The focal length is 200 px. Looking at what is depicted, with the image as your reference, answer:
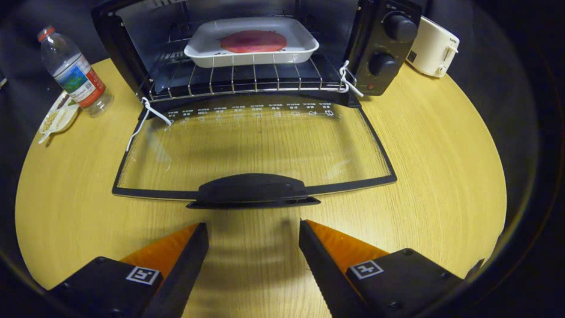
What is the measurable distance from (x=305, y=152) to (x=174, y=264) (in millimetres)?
175

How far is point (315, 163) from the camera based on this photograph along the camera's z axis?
0.21 meters

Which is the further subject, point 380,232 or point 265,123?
point 265,123

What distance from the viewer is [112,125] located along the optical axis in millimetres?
220

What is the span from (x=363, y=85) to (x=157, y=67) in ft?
0.91

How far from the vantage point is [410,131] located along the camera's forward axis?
9.78 inches

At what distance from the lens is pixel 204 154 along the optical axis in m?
0.21

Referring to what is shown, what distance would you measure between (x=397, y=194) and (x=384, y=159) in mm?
51

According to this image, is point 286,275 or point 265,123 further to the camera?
point 265,123

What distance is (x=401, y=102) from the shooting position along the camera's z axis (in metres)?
0.28

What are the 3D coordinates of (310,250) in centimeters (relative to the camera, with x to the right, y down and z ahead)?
(2.2, 7.4, 12.3)

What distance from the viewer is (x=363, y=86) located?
0.23 meters

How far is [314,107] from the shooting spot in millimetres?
249

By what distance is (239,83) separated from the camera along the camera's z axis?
207 millimetres

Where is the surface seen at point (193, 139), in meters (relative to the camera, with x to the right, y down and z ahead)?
(-0.104, -0.026, 0.215)

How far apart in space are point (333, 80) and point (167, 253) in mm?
253

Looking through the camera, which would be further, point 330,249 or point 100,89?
point 100,89

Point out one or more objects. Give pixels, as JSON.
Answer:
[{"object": "wire rack", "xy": [247, 79]}, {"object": "small dish", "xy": [58, 118]}, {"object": "toaster oven", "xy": [253, 37]}]
